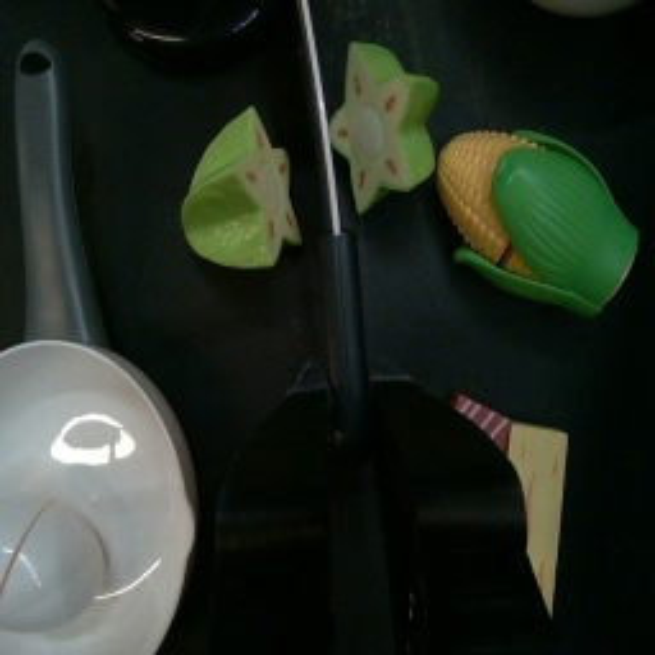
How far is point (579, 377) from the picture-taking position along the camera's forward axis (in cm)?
16.9

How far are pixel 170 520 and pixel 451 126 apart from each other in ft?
0.572

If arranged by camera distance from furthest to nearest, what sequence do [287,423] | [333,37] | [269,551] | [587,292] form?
[333,37]
[587,292]
[287,423]
[269,551]

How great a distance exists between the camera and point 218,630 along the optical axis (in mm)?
66

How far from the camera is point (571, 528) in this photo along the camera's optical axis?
0.165 meters

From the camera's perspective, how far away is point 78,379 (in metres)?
0.161

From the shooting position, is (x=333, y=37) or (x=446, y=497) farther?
(x=333, y=37)

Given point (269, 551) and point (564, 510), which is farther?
point (564, 510)

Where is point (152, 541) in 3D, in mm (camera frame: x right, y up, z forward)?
(-74, -67, 166)

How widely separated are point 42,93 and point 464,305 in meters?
0.171

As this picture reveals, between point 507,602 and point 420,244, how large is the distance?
0.402ft

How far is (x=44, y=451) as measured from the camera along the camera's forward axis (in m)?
0.168

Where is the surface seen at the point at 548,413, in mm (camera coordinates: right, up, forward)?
(93, -28, 169)

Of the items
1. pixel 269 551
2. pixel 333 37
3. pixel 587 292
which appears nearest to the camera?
pixel 269 551

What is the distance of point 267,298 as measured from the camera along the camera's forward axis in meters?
0.174

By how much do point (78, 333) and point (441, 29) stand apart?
0.593 feet

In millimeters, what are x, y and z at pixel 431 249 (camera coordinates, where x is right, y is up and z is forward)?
(44, 25, 173)

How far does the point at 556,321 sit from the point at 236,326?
13.7 cm

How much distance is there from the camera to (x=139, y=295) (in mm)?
176

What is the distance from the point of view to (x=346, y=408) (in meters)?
0.117

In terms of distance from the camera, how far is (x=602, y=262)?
0.479 ft

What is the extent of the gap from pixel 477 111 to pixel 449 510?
0.148 meters
